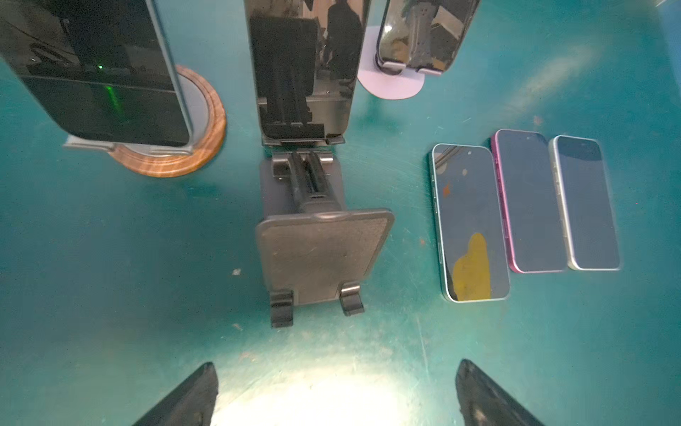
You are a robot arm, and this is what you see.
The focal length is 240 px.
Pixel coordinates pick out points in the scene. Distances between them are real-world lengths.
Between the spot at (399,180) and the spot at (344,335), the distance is 14.4 centimeters.
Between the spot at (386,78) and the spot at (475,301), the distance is 22.8 centimeters.
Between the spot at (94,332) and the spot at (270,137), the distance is 17.6 centimeters.
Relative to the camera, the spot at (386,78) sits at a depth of 25.3 centimeters.
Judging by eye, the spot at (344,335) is 19.7 centimeters from the camera.
